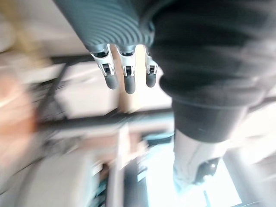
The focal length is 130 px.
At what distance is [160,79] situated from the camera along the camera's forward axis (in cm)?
6.8

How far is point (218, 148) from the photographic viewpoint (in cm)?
7.4

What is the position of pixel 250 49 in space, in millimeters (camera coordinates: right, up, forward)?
(35, 18, 42)

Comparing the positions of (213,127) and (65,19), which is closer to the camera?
(213,127)

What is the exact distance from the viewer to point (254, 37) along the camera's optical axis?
0.040 metres

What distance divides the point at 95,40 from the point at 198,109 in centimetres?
6.7

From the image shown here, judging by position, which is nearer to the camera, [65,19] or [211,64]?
[211,64]

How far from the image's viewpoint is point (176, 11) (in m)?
0.041

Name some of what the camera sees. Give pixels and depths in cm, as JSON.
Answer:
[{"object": "dark ribbed cover", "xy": [114, 21], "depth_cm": 5.1}]

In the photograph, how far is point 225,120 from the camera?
0.194 feet

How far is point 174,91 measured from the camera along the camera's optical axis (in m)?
0.060

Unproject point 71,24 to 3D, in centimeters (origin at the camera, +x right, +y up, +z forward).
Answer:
(-3.6, 4.2, 6.7)

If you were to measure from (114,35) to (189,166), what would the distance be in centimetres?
9.3

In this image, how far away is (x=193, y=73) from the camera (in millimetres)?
51

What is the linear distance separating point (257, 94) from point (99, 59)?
112 mm

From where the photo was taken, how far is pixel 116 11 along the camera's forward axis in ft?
0.151

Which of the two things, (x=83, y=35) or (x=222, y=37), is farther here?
(x=83, y=35)

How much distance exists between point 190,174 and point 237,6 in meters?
0.099
